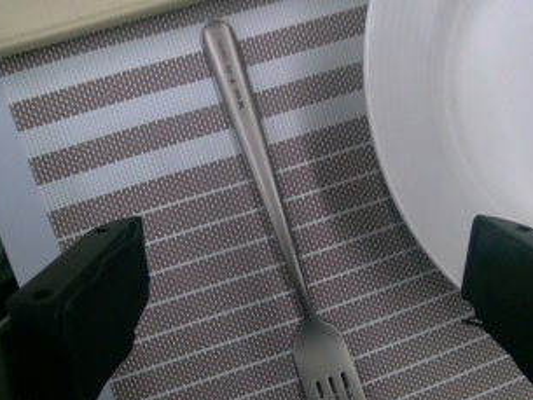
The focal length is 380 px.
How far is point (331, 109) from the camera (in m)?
0.16
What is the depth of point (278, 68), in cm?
16.0
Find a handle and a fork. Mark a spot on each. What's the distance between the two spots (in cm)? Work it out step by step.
Handle: at (221, 41), depth ≈ 15.3 cm
Fork: at (329, 376), depth ≈ 16.9 cm
Offset in the image plane ≈ 15.0 cm
Depth offset = 16.9 - 15.3 = 1.6 cm
Distance = √(offset in the image plane² + depth offset²) = √(15.0² + 1.6²) = 15.1 cm
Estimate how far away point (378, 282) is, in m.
0.17
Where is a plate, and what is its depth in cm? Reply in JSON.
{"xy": [504, 77], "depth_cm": 16.2}
